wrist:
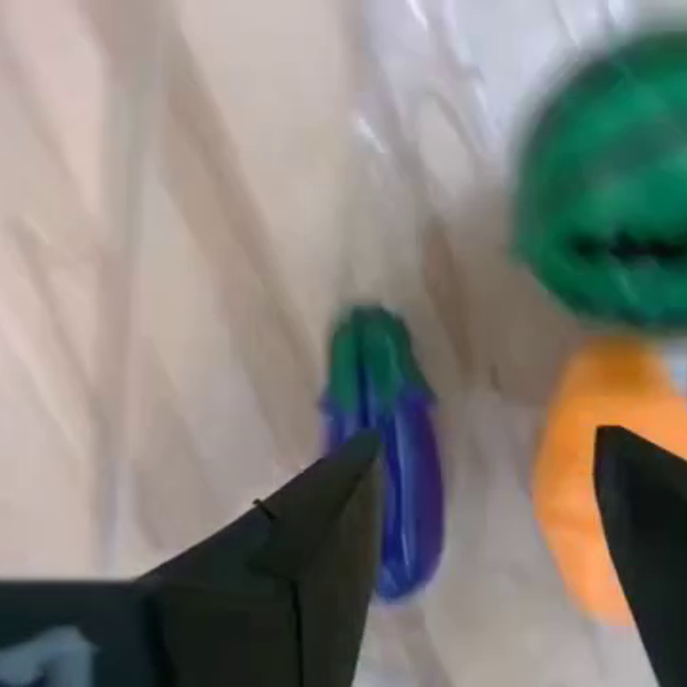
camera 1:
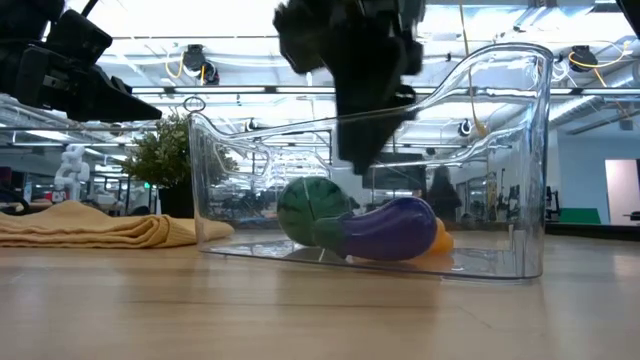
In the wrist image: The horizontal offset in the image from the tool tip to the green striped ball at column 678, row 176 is 0.03m right.
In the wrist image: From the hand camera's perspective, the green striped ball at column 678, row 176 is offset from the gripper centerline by 0.05m up.
